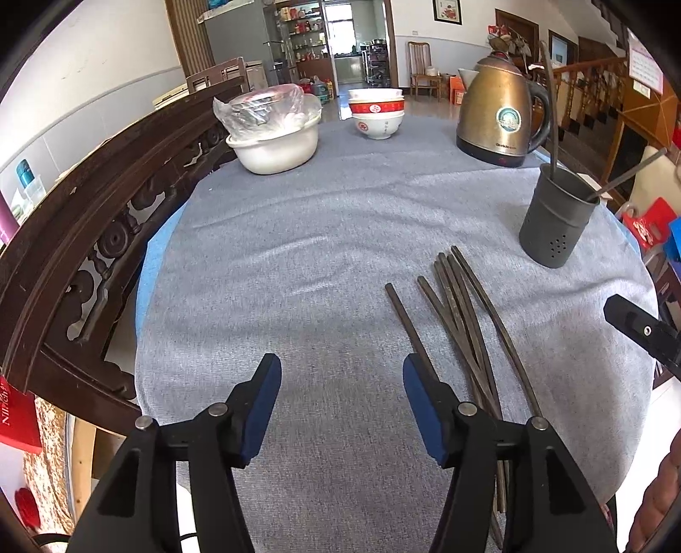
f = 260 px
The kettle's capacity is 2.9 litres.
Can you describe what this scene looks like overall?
A table covered with a cloth stands in a home, with loose chopsticks lying on it and a holder, a kettle, bowls and a plastic-covered container around its far side. Black gripper fingers with blue pads reach in from the bottom, and a carved wooden seat back curves along the left. Behind the table are a staircase, a chair and shelves.
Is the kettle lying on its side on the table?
No, the kettle is standing upright.
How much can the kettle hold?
The kettle can hold 2.9 litres.
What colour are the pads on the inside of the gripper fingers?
The pads are blue.
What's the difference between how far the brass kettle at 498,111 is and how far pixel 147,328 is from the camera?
6.7 centimetres
